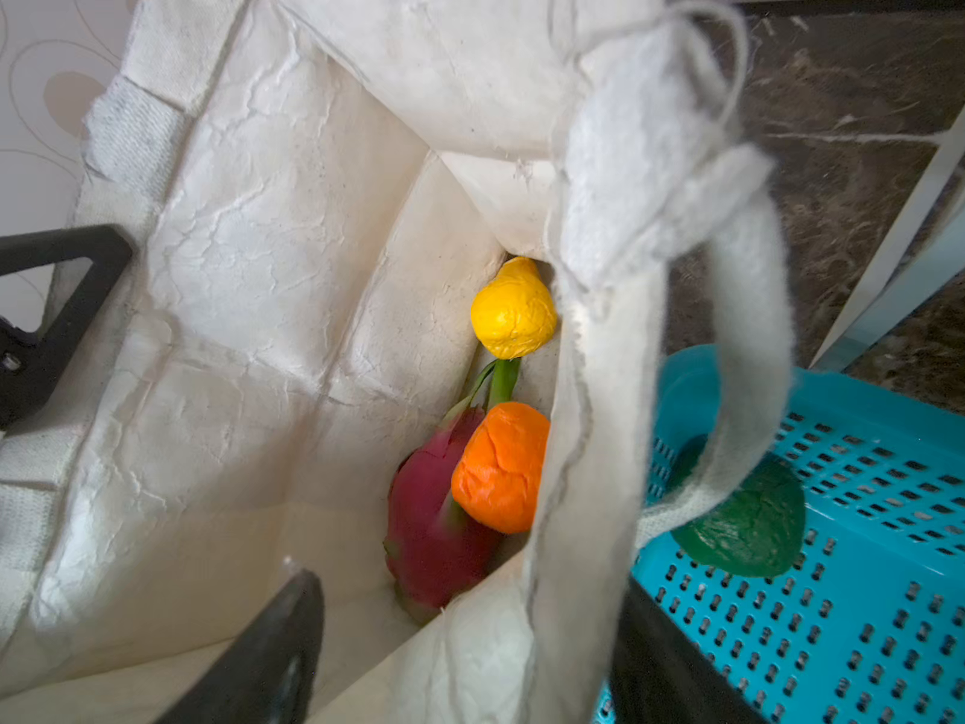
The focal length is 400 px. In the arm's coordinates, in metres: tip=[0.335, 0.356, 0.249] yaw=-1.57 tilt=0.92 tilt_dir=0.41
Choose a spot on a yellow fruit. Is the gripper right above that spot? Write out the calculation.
Yellow fruit: pixel (511, 312)
Where the gripper would land: (606, 539)
Error right in the picture: about -0.037 m
Error up in the picture: about 0.144 m
Picture right, in the arm's axes = (cos(yaw), sin(yaw)) = (cos(-1.57), sin(-1.57)) = (0.001, -1.000)
Picture up, in the arm's axes = (-sin(yaw), cos(yaw)) = (1.000, 0.001)
Move = error right * picture right + error up * picture up = -0.037 * (0.001, -1.000) + 0.144 * (1.000, 0.001) = (0.144, 0.037) m
New position = tip + move = (0.335, 0.356) + (0.144, 0.037) = (0.479, 0.393) m
Length of the move = sqrt(0.144^2 + 0.037^2) = 0.149 m
Lined up (within 0.02 m)? 0.149 >= 0.02, so no
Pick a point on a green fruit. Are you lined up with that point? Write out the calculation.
Green fruit: pixel (745, 539)
Where the gripper would land: (606, 539)
Error right in the picture: about 0.076 m
Error up in the picture: about 0.004 m
Picture right, in the arm's axes = (cos(yaw), sin(yaw)) = (cos(-1.57), sin(-1.57)) = (0.001, -1.000)
Picture up, in the arm's axes = (-sin(yaw), cos(yaw)) = (1.000, 0.001)
Move = error right * picture right + error up * picture up = 0.076 * (0.001, -1.000) + 0.004 * (1.000, 0.001) = (0.004, -0.076) m
New position = tip + move = (0.335, 0.356) + (0.004, -0.076) = (0.339, 0.280) m
Length of the move = sqrt(0.004^2 + (-0.076)^2) = 0.076 m
Lined up (within 0.02 m)? 0.076 >= 0.02, so no
